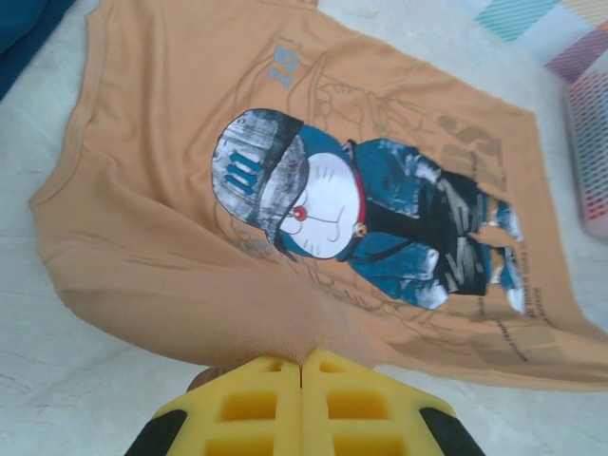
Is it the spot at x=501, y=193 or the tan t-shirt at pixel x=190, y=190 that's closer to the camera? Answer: The tan t-shirt at pixel x=190, y=190.
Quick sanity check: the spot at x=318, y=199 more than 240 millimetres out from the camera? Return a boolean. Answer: True
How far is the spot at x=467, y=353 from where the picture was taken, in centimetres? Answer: 34.9 centimetres.
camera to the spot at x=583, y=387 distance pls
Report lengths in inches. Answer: 13.5 inches.
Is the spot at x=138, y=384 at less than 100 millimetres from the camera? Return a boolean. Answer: False
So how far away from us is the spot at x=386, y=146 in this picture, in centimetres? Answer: 41.8 centimetres.
